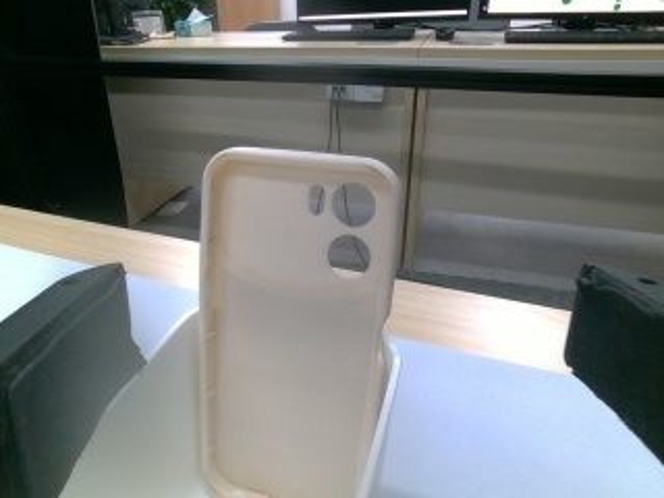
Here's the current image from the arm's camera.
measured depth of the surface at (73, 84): 120 cm
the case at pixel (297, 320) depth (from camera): 20 cm
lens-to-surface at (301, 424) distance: 21 cm
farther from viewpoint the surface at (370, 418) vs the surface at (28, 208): The surface at (28, 208)
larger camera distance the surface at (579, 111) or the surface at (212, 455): The surface at (579, 111)
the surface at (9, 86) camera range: 127 cm
